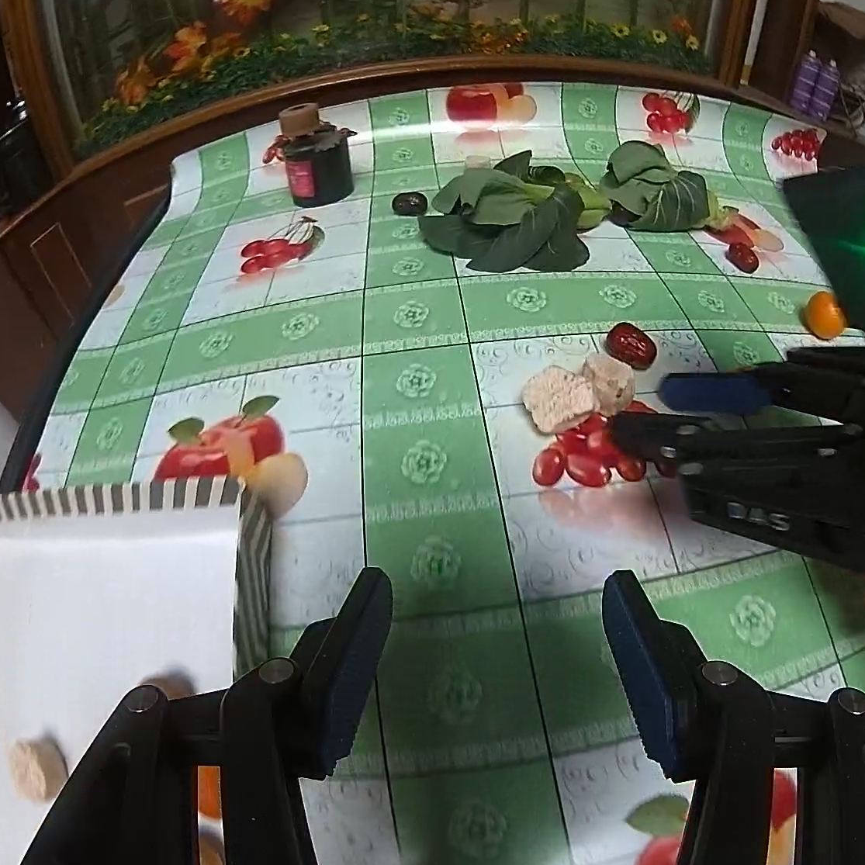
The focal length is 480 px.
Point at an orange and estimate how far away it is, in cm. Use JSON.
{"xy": [823, 316], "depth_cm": 26.3}
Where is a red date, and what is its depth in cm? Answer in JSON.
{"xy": [629, 344], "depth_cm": 23.7}
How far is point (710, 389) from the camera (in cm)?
20.4
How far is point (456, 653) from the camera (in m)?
0.170
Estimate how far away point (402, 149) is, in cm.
39.4
